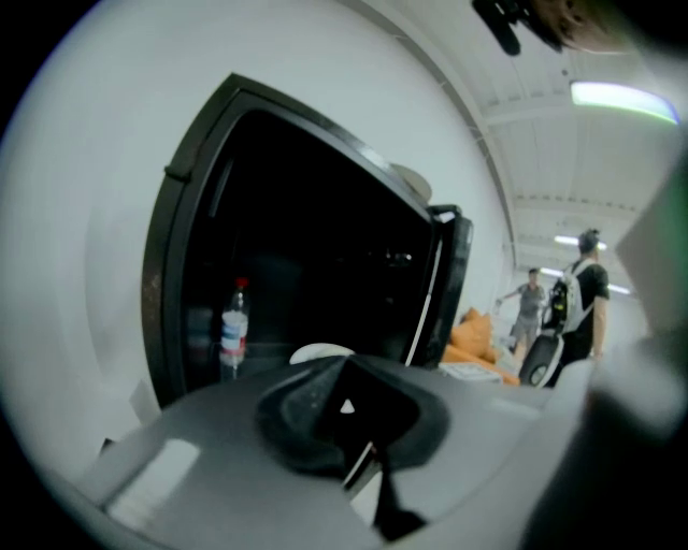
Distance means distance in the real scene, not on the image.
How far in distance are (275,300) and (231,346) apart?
0.162m

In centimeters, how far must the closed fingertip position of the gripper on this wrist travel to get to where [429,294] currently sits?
22.7

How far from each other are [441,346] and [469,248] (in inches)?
7.10

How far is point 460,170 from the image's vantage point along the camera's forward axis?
1003 millimetres

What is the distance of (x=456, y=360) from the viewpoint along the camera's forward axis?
2.963ft

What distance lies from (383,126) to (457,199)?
79.4 centimetres

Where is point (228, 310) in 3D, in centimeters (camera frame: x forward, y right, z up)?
(31.9, -26.7, -8.2)

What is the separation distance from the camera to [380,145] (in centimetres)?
57.1

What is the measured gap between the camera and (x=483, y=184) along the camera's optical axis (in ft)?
4.470

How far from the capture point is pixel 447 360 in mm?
961

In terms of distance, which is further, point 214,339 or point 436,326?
point 214,339

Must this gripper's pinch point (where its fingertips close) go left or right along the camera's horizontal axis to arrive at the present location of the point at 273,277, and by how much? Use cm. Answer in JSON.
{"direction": "left", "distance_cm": 19.8}

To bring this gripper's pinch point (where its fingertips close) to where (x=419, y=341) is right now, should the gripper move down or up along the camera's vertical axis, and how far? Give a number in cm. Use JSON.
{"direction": "down", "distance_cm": 6.9}

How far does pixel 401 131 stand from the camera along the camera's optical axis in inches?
24.59

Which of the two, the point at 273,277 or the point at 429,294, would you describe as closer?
the point at 429,294

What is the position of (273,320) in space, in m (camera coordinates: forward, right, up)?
(0.420, -0.199, -0.126)

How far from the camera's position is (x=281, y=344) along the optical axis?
1.432 feet

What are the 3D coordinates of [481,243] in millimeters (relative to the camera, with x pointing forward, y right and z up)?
(1396, 1429, 338)

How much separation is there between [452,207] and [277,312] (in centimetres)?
47.1

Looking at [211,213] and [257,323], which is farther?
[257,323]

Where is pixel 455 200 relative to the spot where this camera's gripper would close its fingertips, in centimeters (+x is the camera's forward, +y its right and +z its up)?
(86.2, 78.2, 59.4)

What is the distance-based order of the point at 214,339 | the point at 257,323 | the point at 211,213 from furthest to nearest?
the point at 257,323
the point at 214,339
the point at 211,213

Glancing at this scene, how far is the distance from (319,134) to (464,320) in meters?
1.810

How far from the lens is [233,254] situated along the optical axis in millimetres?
341

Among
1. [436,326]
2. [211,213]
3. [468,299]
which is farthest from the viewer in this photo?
[468,299]

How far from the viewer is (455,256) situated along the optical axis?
24.1 centimetres

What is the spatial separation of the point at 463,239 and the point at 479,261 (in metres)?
1.708
